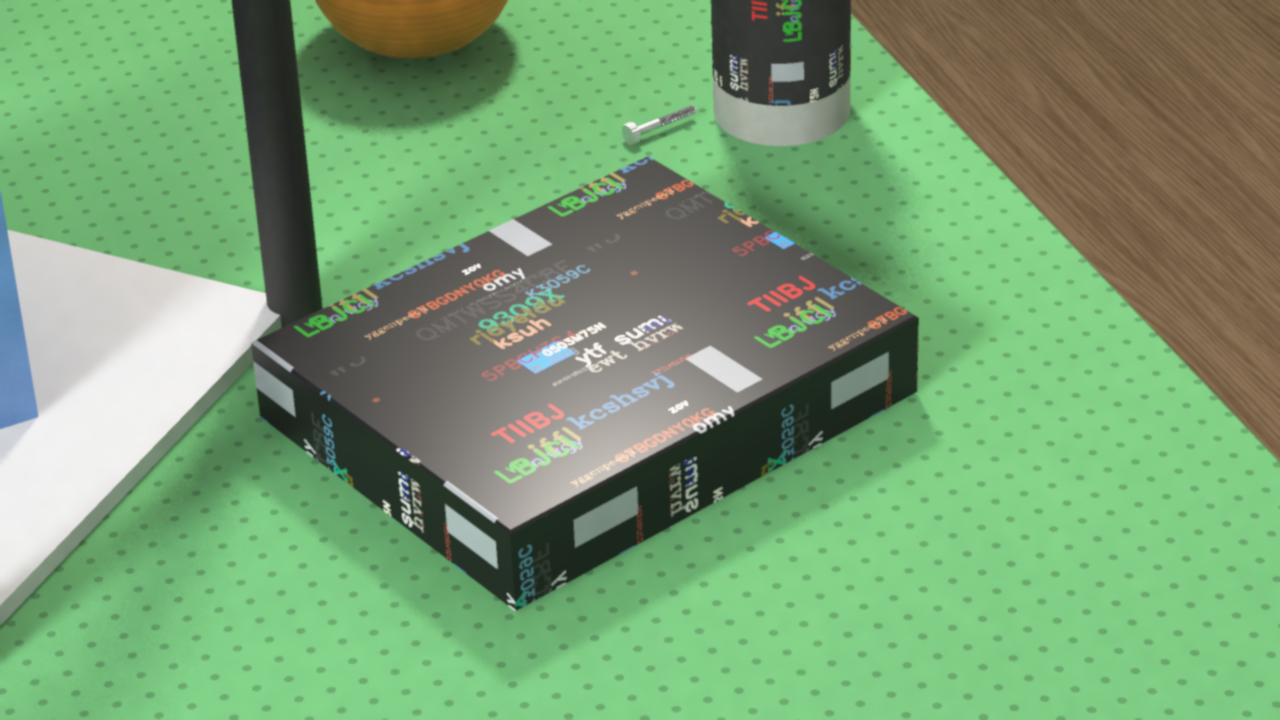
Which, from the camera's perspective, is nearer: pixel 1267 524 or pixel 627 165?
pixel 1267 524

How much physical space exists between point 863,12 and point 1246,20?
0.270 meters

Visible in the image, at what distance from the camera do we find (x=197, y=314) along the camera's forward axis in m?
1.001

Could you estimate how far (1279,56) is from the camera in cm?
233.0

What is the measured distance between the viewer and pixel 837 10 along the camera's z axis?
41.77 inches

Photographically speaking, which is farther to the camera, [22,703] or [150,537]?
[150,537]

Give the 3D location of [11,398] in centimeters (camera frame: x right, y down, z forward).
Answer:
(-17.8, 1.1, 95.3)

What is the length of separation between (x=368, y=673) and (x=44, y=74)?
341 mm

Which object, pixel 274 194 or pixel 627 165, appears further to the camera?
pixel 627 165

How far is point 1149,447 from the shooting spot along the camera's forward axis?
0.942m

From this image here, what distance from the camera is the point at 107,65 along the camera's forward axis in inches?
44.76

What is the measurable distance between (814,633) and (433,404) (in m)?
0.126

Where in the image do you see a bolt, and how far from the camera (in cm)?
[635, 131], 107.9 cm

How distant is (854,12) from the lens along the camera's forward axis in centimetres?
240.0

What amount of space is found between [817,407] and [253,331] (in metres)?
0.174

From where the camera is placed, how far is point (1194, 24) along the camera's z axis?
2370 mm

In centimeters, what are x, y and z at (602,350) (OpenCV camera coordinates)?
(-1.1, -0.3, 94.1)

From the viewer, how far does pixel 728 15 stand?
3.482 feet
